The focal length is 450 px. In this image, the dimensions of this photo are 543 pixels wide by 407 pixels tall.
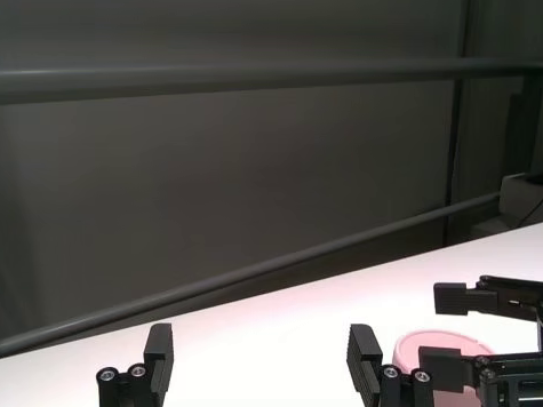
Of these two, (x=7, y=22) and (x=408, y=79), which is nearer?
(x=7, y=22)

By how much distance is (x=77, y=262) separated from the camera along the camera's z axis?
80.5 cm

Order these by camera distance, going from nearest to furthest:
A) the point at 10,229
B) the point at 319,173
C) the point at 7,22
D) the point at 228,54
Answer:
the point at 7,22 < the point at 10,229 < the point at 228,54 < the point at 319,173

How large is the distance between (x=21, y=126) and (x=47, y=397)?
534mm

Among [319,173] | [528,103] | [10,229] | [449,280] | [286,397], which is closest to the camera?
[286,397]

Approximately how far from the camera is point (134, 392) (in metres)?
0.132

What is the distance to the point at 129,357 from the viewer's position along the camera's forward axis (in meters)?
0.366

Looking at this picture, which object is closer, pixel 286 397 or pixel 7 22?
pixel 286 397

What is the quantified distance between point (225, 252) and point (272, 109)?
0.333 m

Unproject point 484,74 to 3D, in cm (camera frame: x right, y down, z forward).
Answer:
(48.6, -29.5, 106.9)

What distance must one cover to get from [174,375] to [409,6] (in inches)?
44.75

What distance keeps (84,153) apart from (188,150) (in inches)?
8.03

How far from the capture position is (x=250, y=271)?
0.810 m

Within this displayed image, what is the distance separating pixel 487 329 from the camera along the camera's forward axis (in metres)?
0.412

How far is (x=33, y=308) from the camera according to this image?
778mm

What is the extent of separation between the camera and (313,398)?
320 mm

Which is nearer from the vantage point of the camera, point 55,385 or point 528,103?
point 55,385

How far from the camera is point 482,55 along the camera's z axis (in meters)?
1.413

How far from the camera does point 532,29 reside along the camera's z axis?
1532mm

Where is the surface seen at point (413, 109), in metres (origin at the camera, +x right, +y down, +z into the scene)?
(0.387, -0.259, 1.269)

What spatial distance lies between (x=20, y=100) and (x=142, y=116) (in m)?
0.314

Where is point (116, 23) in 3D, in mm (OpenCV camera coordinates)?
(-271, -314, 766)

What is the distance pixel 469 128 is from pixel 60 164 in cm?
120.6
